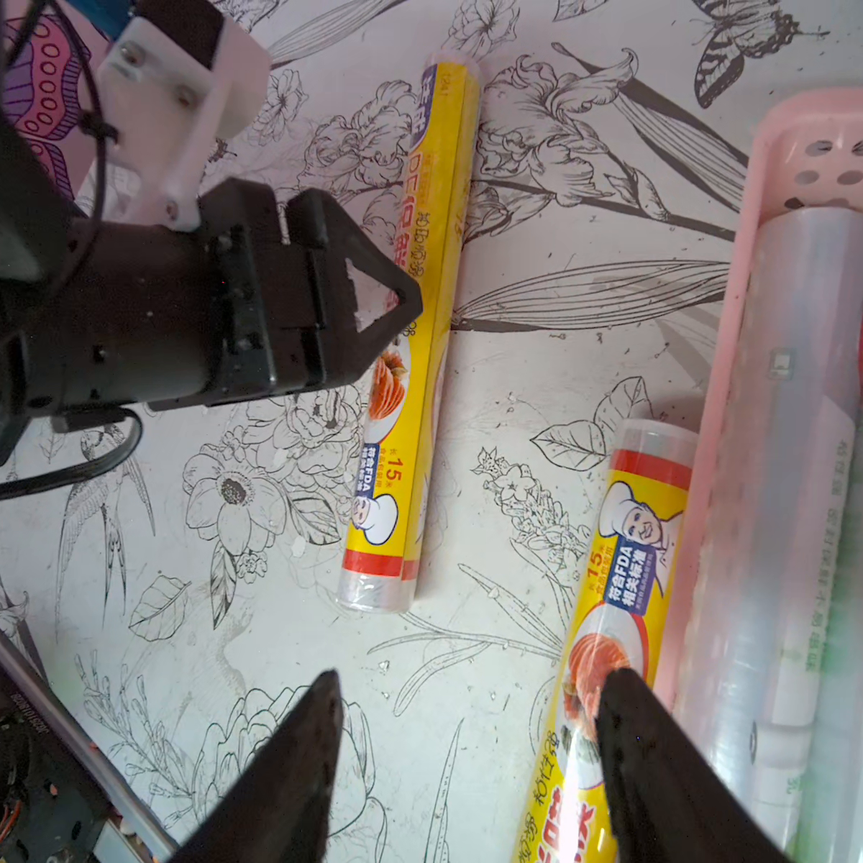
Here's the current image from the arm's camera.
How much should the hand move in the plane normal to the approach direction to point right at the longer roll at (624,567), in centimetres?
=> Right by 6.3 cm; down by 5.5 cm.
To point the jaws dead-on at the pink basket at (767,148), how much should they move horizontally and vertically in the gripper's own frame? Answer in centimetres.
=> Right by 10.5 cm; up by 9.3 cm.
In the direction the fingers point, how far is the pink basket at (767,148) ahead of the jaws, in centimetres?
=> Roughly 13.7 cm.
